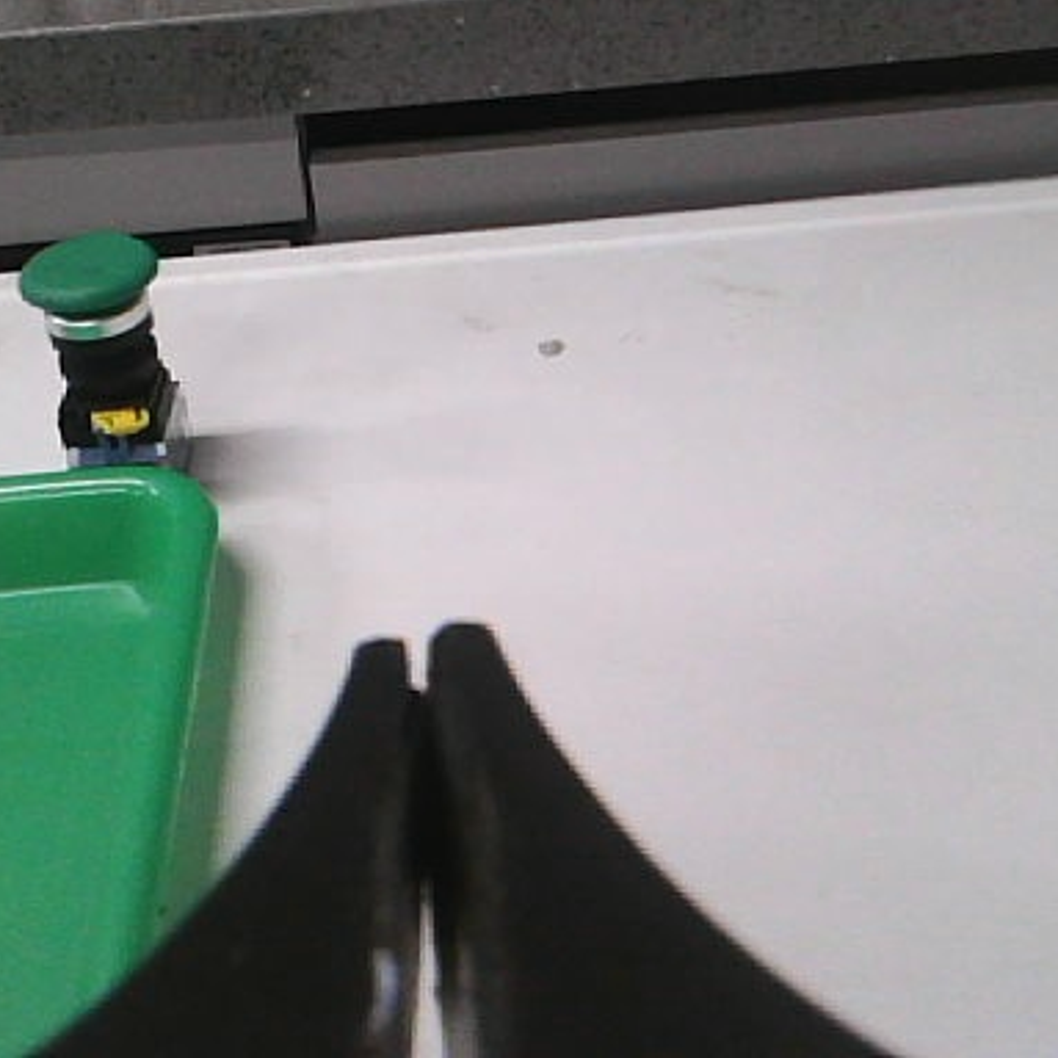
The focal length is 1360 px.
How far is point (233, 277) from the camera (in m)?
0.53
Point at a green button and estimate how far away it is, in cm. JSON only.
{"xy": [98, 272], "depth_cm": 37.4}
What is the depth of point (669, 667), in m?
0.34
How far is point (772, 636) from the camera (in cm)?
34.4
